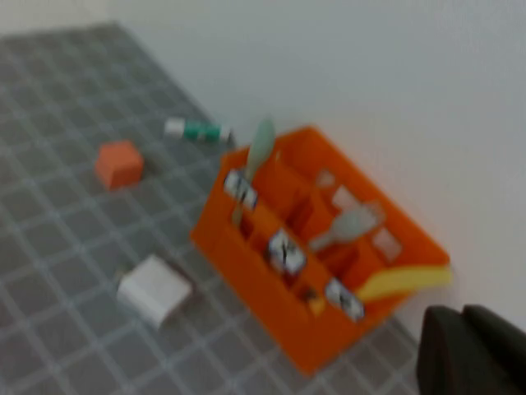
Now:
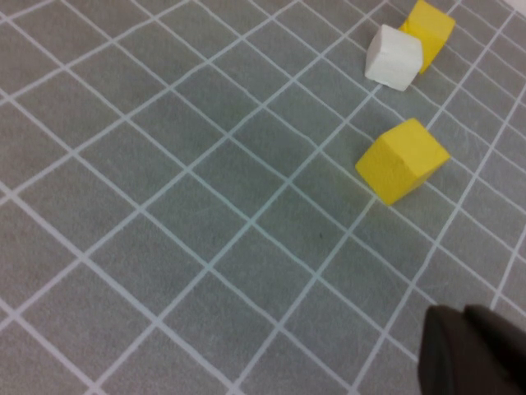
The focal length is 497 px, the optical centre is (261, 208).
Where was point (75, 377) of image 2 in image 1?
out of view
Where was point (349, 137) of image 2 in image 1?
out of view
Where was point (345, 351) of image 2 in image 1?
out of view
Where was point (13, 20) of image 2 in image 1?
out of view
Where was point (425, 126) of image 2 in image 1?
out of view
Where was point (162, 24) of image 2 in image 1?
out of view
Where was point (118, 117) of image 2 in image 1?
out of view
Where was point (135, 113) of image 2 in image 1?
out of view
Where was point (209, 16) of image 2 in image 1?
out of view
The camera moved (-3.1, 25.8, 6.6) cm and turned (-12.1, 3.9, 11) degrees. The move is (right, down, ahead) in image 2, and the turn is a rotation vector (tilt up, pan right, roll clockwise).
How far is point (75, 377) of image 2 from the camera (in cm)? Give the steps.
In image 1: out of view, so can't triangulate
Depth ~ 22.0 cm
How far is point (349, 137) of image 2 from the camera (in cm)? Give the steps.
In image 1: out of view, so can't triangulate
Depth ~ 34.9 cm
